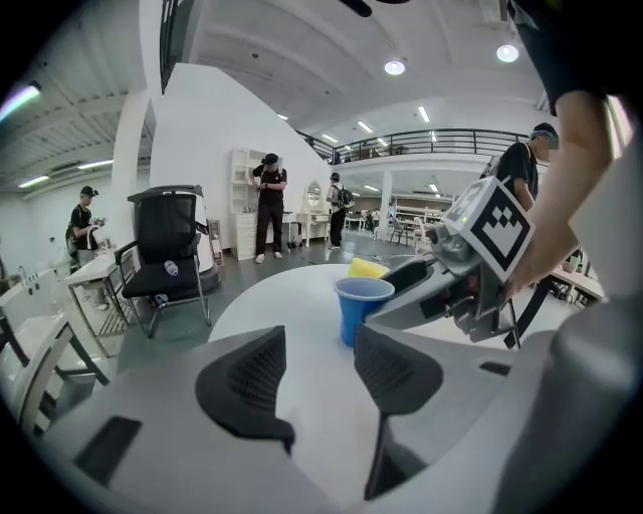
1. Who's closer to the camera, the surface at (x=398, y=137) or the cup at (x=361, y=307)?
The cup at (x=361, y=307)
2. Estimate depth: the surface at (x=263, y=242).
7.8 feet
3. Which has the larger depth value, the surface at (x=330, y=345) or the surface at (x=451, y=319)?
The surface at (x=451, y=319)
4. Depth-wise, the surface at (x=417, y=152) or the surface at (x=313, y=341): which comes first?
The surface at (x=313, y=341)
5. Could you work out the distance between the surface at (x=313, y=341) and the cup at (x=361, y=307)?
0.3 feet
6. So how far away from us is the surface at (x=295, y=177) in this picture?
10.3 feet
